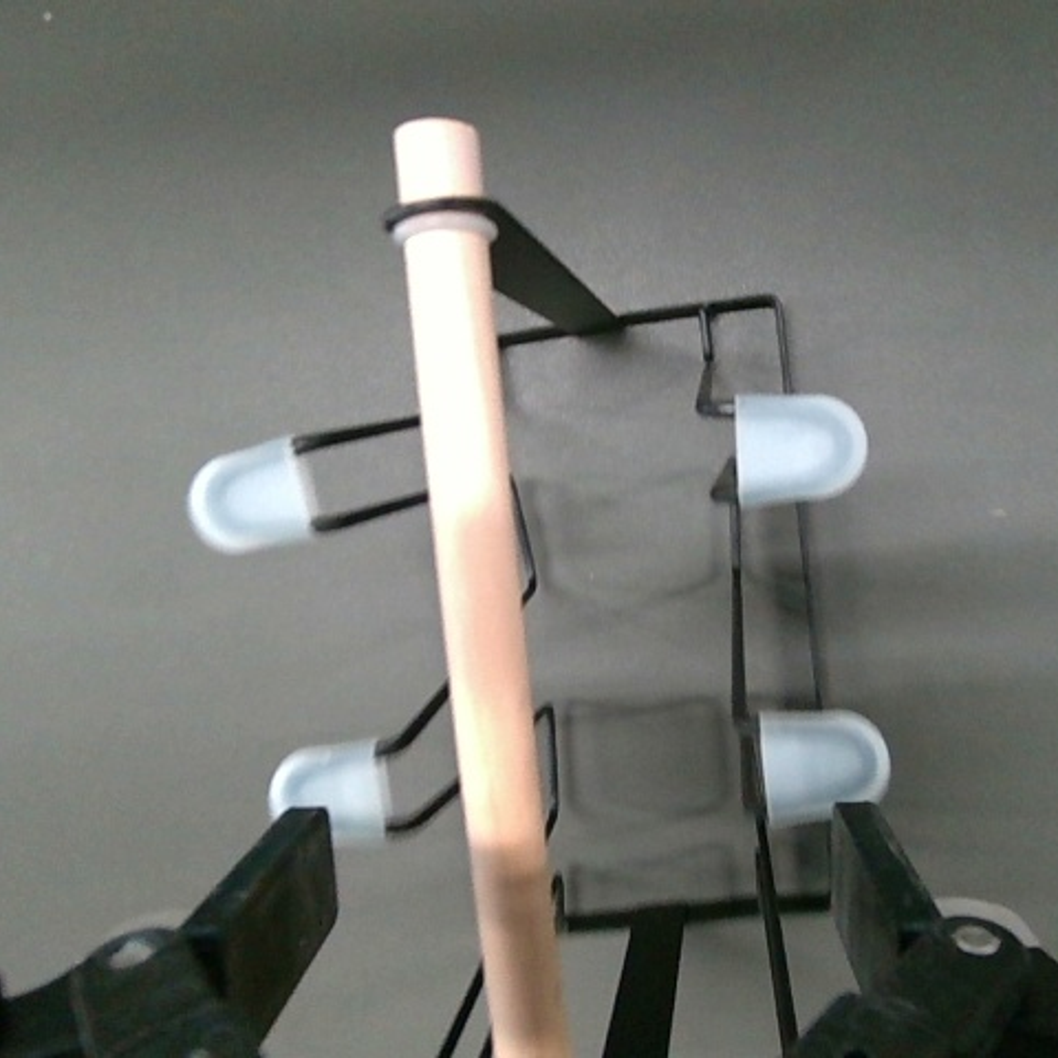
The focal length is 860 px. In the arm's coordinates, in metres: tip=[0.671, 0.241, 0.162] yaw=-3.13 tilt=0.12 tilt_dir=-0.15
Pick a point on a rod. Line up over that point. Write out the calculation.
Rod: pixel (479, 640)
Where the gripper would land: (662, 673)
Offset right in the image ≈ -0.013 m
Offset up in the image ≈ 0.047 m
Image right, in the arm's axes = (cos(yaw), sin(yaw)) = (cos(-3.13), sin(-3.13)) = (-1.000, -0.012)
Image up, in the arm's axes = (-sin(yaw), cos(yaw)) = (0.012, -1.000)
Move = offset right * image right + offset up * image up = -0.013 * (-1.000, -0.012) + 0.047 * (0.012, -1.000) = (0.014, -0.047) m
New position = tip + move = (0.671, 0.241) + (0.014, -0.047) = (0.685, 0.194) m
Length of the move = sqrt(0.014^2 + (-0.047)^2) = 0.049 m
Lined up already (within 0.02 m)? 0.049 >= 0.02, so no
